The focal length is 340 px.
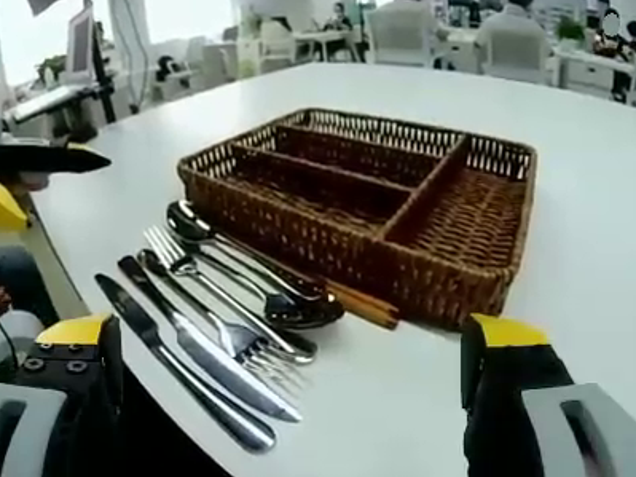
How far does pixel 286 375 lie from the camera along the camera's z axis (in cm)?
20.5

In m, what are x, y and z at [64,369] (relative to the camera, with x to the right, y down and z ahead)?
(-0.069, 0.041, 0.071)

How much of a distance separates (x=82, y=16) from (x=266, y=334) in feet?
3.608

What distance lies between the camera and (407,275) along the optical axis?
0.226 m

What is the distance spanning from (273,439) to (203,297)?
13.4cm

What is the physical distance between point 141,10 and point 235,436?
4.643 m

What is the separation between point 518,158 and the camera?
13.98 inches

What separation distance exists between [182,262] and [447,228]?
251 millimetres

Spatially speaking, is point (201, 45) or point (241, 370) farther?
point (201, 45)

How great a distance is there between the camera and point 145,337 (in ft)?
0.736

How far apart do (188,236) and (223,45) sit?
429.8 cm

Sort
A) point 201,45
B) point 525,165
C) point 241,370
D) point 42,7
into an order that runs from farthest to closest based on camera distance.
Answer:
point 201,45, point 42,7, point 525,165, point 241,370

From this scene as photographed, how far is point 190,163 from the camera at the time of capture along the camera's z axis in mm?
370

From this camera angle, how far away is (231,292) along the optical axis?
0.267m

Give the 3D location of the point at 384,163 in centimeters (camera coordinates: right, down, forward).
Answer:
(7.9, -8.6, 38.3)

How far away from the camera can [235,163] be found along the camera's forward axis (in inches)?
16.49

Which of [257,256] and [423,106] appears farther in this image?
[423,106]

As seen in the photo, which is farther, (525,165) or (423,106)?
(423,106)

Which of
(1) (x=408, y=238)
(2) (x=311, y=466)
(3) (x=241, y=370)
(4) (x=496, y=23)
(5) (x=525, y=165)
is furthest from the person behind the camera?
(4) (x=496, y=23)

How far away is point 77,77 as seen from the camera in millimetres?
755

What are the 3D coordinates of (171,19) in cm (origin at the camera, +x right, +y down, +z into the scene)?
(-190.4, -282.9, 345.1)

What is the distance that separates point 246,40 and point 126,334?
4.014 metres

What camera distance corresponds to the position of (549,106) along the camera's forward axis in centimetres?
70.1
